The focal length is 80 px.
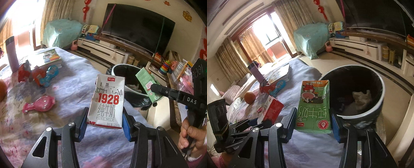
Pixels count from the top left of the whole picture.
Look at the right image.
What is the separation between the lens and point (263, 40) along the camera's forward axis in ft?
8.183

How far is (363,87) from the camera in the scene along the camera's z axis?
251mm

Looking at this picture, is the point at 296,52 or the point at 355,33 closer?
the point at 355,33

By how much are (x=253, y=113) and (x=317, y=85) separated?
372 millimetres

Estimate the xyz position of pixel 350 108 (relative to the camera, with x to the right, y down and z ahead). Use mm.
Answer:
(131, 80, 240)

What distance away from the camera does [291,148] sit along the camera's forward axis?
14.4cm

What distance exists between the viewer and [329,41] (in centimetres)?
153.0

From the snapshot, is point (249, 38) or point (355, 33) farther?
point (249, 38)

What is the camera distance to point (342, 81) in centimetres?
28.6

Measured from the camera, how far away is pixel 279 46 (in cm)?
285.1

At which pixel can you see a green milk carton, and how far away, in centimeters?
(315, 107), 10.7 centimeters

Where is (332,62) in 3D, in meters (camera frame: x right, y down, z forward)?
(0.375, -0.360, 1.321)

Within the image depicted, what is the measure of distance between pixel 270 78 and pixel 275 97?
19.2 centimetres

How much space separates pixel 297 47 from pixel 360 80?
221.4cm

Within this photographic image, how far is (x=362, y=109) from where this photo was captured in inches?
8.32

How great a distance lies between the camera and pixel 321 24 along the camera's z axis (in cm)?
153.4

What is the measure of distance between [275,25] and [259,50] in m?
1.288

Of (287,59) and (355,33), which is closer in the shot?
(355,33)
